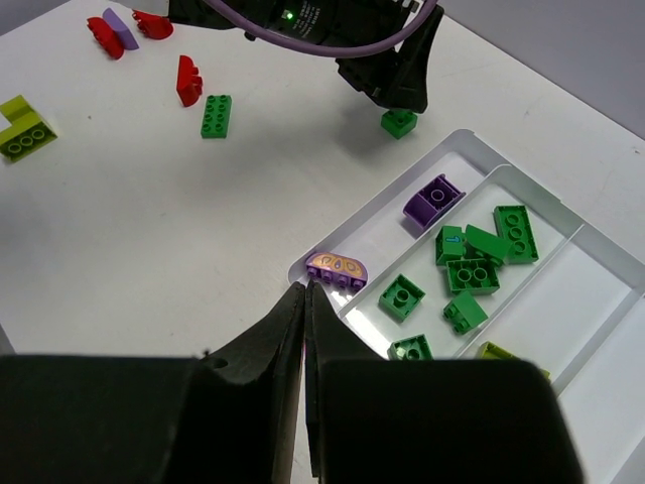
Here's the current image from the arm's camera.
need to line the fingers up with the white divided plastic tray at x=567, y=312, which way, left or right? Right.
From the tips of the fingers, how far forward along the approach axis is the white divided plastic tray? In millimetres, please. 118 mm.
